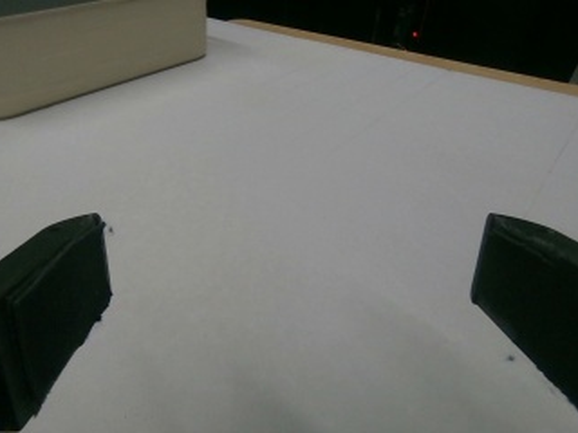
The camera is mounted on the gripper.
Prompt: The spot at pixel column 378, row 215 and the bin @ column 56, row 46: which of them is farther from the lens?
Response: the bin @ column 56, row 46

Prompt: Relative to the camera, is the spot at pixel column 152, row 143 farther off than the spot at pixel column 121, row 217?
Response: yes

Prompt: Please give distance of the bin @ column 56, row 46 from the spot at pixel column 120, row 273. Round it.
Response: around 9in

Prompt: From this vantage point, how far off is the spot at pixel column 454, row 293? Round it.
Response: around 7in

